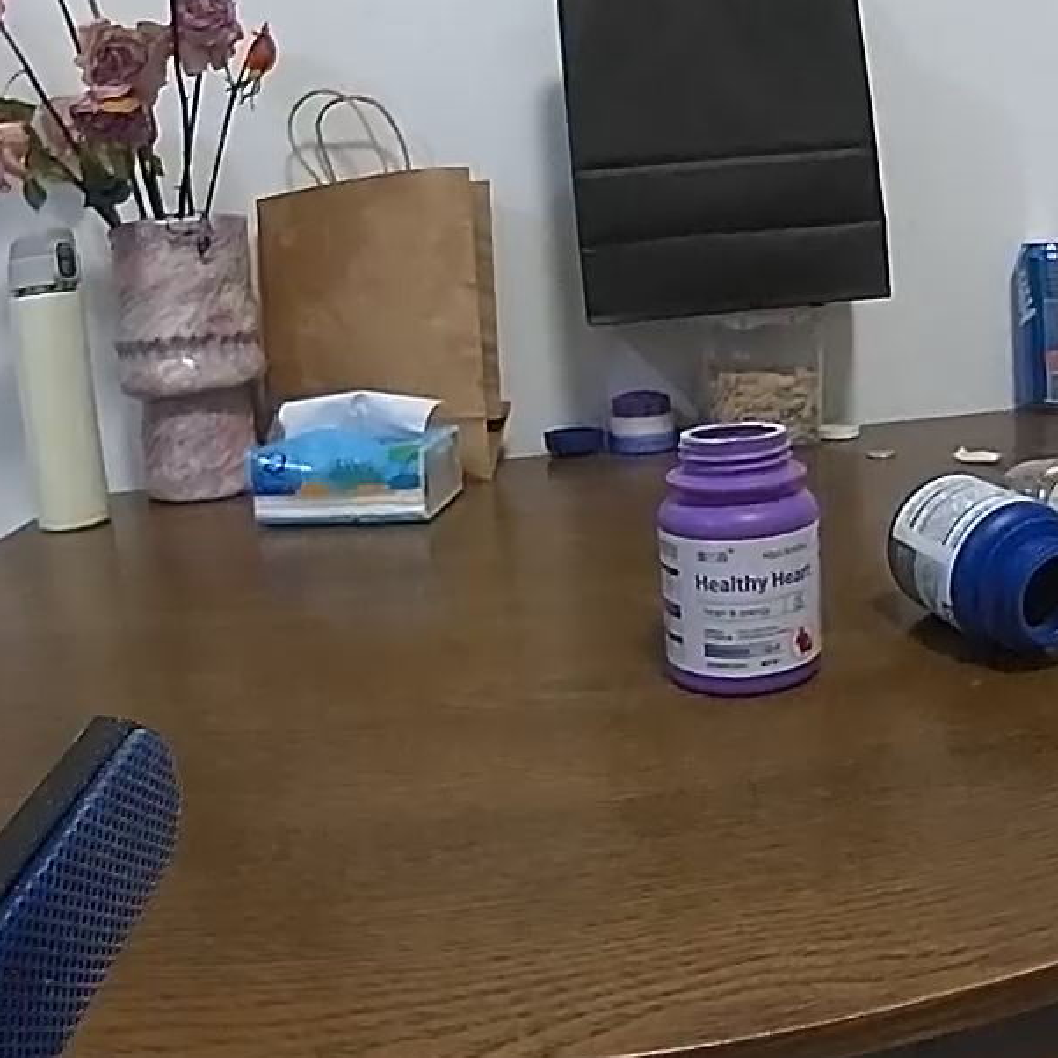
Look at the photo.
Answer farther or closer: relative to the camera, which way must the brown paper bag located at 378,264 move to reach the purple bottle?

closer

In comparison with the purple bottle, is the flower vase positioned left or right in the photo?

left

the spot where the tissue box located at 359,456 is: what camera-relative move (left/right, up/down, forward/back) gets the purple bottle located at 740,526 there? I need it in m.

left 0.231, up 0.012 and forward 0.341

To land on the purple bottle, should the flower vase move up or down on screen?

down

For the flower vase, the stationary target, which direction must the brown paper bag located at 378,264 be moved horizontally in the image?

left

In the wrist camera image, which vertical direction is the purple bottle from the brown paper bag located at 378,264? Reply with down or up.

down

